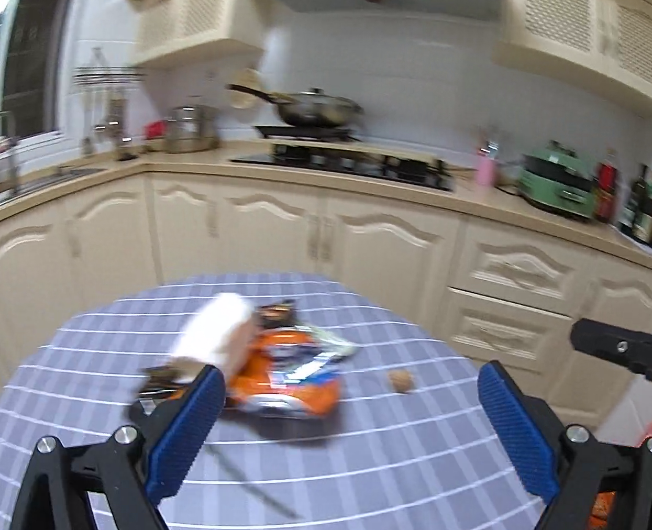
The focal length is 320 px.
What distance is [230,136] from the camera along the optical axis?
162.5 cm

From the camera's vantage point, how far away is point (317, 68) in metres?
1.316

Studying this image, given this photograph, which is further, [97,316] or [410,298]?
[410,298]

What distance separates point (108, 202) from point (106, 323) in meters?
0.941

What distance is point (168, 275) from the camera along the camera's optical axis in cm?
135.8

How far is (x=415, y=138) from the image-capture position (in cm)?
127.9

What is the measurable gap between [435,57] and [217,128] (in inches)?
47.11

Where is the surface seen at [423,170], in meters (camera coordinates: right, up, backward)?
(0.341, 0.335, -1.070)

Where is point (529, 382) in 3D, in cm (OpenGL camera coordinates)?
(68.5, -39.7, -88.2)

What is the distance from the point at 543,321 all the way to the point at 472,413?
738mm

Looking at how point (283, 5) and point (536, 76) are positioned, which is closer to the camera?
point (536, 76)

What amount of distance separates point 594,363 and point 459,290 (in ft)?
1.874

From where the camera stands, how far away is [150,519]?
0.041 m

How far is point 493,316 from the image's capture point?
86.0 cm

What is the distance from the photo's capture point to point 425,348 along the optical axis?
0.353 m

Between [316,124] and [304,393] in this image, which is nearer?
[304,393]

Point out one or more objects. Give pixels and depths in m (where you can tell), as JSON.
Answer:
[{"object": "table", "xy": [400, 493], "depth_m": 0.193}, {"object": "orange snack bag", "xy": [290, 388]}, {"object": "thin stick", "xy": [253, 487], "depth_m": 0.194}, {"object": "dark wrapper", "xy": [277, 313], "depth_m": 0.386}, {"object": "crumpled white tissue", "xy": [214, 333], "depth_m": 0.258}]

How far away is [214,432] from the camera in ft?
0.779
